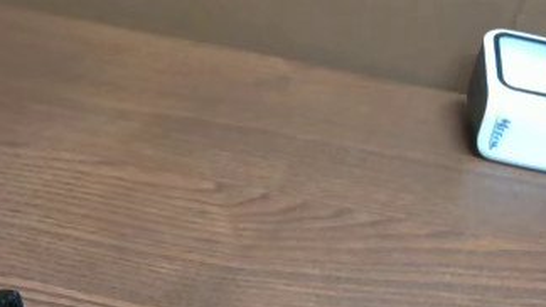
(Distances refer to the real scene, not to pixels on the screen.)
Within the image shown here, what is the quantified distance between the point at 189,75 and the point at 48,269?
0.279 m

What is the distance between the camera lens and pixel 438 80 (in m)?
0.615

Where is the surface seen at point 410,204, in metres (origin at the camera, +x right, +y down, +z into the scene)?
(0.106, 0.039, 0.418)

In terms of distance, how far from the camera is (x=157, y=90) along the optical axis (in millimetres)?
515

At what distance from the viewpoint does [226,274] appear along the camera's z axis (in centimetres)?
33.4

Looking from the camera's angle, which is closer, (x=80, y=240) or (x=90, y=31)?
(x=80, y=240)

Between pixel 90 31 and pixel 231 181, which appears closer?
pixel 231 181

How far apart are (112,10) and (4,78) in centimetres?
18.6

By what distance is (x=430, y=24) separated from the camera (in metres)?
0.582

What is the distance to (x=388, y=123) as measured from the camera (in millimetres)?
526

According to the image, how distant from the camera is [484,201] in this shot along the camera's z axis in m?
0.437

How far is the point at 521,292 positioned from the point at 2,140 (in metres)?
0.381

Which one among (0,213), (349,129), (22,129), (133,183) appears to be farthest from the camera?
(349,129)

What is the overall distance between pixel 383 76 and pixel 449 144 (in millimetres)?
146

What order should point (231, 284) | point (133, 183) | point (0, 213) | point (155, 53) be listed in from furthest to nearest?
point (155, 53) > point (133, 183) > point (0, 213) > point (231, 284)

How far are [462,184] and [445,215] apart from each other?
0.174 ft

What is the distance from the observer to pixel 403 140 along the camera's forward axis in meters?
0.501

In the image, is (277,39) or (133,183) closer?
(133,183)

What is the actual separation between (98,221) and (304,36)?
345 millimetres

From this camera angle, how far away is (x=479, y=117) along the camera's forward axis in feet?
1.629

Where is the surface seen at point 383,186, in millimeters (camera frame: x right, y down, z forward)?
(88, 26, 435)

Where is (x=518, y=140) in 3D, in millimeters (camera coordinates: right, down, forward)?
(220, -11, 479)

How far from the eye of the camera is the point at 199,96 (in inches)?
20.23
